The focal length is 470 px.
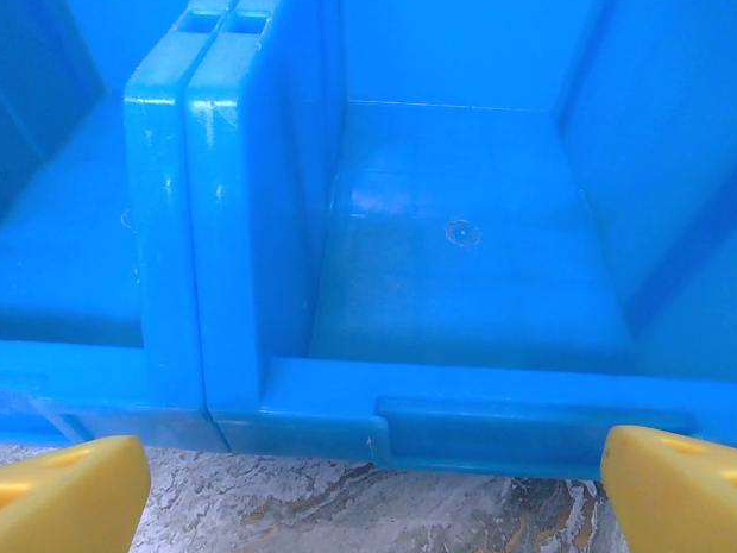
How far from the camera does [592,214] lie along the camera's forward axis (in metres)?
0.228

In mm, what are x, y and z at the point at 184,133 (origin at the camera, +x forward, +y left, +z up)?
(86, 34, 27)

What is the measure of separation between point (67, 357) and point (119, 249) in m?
0.103

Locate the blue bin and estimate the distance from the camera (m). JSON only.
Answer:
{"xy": [464, 408], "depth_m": 0.107}

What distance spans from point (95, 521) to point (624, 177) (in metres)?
0.217

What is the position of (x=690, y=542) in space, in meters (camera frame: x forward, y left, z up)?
(0.070, -0.049, -0.041)

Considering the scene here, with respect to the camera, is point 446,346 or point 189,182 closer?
point 189,182

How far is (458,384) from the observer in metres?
0.110

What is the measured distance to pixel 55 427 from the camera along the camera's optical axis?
12.5cm

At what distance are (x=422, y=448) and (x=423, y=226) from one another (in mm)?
124

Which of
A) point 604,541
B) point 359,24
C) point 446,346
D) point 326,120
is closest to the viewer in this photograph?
point 604,541

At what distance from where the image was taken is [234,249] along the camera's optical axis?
0.095 meters

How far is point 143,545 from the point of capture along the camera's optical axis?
0.135 meters

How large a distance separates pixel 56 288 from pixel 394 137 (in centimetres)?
18.4

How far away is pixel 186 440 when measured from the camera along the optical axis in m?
0.119

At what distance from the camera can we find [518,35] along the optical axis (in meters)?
0.255

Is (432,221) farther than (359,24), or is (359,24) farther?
(359,24)

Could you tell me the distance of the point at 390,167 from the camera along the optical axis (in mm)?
250
